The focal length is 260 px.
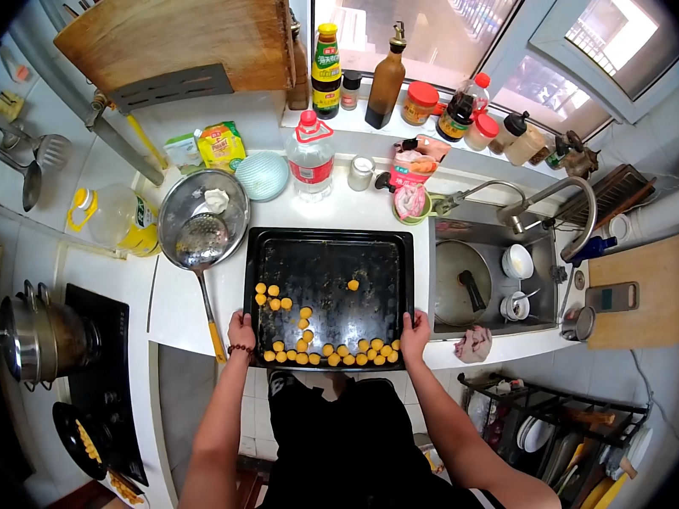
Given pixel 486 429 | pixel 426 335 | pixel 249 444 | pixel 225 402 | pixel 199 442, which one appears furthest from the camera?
pixel 249 444

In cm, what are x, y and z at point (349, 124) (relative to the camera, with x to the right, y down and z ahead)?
(2.7, -34.0, 62.3)

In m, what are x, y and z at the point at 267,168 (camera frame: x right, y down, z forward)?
(-0.207, -0.244, 0.699)

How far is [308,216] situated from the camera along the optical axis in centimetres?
70.7

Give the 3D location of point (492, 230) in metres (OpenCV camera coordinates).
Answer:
(0.579, -0.086, 0.861)

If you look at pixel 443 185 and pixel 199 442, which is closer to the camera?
pixel 199 442

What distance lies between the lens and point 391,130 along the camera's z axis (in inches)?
24.50

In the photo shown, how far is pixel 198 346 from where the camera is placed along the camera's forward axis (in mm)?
653

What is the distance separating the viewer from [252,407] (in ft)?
4.412

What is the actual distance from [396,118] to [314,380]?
1335 mm

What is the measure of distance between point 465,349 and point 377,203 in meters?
0.500

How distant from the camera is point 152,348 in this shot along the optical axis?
643mm

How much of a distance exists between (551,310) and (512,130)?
73.7 centimetres

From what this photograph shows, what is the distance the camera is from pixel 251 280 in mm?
647

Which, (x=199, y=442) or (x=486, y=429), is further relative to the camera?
(x=486, y=429)

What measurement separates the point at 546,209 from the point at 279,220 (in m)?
0.985

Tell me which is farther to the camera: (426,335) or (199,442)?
(426,335)

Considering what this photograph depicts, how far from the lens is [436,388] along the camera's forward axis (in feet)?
1.533

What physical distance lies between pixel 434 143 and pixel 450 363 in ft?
2.009

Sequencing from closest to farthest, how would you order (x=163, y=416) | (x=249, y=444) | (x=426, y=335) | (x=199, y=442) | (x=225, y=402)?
(x=199, y=442)
(x=225, y=402)
(x=426, y=335)
(x=163, y=416)
(x=249, y=444)

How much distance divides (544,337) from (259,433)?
162.4cm

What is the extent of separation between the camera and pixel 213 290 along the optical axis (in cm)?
66.9

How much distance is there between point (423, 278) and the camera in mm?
695
